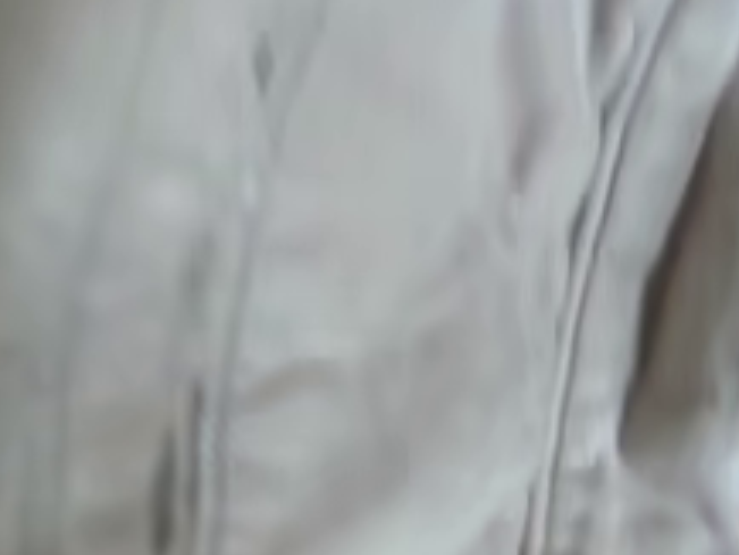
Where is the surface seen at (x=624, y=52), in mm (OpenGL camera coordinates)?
(41, 37, -193)

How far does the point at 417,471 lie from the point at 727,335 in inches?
2.63

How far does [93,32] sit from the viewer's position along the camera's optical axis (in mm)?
147

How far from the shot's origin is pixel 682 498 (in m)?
0.22

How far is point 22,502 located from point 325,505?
51 millimetres

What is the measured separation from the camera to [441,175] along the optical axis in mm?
180

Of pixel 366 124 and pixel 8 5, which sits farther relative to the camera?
pixel 366 124

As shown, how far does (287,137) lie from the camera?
0.17 m

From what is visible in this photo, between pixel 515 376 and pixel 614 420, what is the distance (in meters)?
0.03

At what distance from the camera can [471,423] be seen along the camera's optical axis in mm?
194

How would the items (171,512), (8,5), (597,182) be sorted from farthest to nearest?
(597,182) > (171,512) > (8,5)

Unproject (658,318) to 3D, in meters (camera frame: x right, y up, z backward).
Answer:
(0.051, -0.008, -0.210)

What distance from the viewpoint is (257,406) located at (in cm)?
17.2

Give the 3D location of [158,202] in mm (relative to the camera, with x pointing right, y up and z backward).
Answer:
(-31, 11, -157)

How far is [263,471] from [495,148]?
64 millimetres

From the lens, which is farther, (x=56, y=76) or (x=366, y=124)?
(x=366, y=124)

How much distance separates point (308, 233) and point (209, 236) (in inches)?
0.64

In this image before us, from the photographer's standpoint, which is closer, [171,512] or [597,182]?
[171,512]

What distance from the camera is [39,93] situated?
0.477ft

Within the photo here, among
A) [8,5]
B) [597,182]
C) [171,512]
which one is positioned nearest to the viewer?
[8,5]

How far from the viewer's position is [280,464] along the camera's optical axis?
6.92 inches

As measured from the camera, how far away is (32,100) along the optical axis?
0.475ft

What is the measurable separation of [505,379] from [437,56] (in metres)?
0.06
